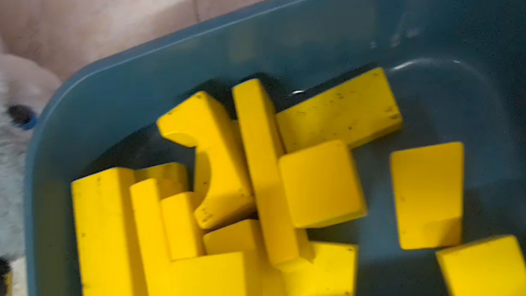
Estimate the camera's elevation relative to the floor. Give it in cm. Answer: ~21.1 cm
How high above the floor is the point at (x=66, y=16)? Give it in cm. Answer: ~0.0 cm
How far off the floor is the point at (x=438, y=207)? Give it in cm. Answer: ~2.4 cm
